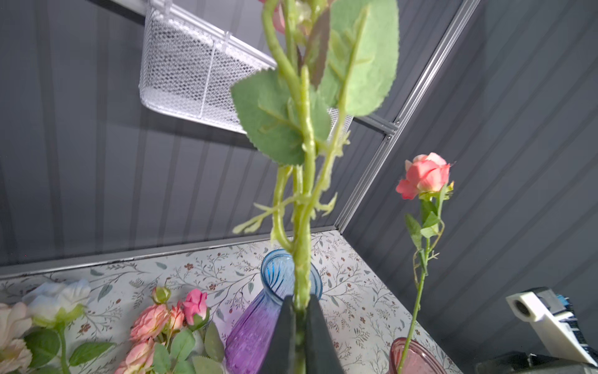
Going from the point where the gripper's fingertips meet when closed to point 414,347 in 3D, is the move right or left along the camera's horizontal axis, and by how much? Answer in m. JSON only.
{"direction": "right", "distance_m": 0.173}

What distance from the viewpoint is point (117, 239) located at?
471 mm

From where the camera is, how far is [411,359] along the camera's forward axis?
0.313 meters

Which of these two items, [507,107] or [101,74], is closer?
[101,74]

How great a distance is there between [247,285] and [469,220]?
0.672 meters

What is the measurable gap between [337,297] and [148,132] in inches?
23.85

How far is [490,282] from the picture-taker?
59.7 cm

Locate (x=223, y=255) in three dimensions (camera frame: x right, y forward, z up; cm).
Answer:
(-20.8, 57.2, -17.4)

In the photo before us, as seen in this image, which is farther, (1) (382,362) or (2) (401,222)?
(2) (401,222)

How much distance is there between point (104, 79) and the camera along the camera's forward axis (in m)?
0.323

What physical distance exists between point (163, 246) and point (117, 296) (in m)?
0.155

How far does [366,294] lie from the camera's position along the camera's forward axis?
0.680 meters

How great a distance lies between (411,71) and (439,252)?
567 mm

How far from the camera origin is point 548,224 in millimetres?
521

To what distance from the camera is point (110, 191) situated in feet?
1.350

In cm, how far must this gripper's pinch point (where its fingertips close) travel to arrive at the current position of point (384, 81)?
9.3

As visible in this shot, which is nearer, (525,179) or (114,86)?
(114,86)

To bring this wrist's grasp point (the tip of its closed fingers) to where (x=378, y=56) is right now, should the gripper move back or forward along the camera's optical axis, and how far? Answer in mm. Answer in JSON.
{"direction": "back", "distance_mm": 23}

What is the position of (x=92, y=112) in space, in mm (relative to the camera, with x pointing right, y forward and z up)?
(-333, 336, 112)

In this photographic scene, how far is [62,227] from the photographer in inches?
15.75

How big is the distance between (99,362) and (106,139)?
0.334 metres

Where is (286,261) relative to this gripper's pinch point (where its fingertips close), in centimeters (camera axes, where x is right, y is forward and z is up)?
(-2.1, 26.7, -7.0)

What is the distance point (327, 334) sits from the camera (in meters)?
0.070

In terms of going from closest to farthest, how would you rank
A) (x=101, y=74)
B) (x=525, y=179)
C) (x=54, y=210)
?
(x=101, y=74) → (x=54, y=210) → (x=525, y=179)

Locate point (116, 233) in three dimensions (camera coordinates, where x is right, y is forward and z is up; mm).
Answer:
(-405, 464, -97)

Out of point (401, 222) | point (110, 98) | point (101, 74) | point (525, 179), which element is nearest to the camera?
point (101, 74)

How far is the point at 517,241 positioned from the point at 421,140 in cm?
37.7
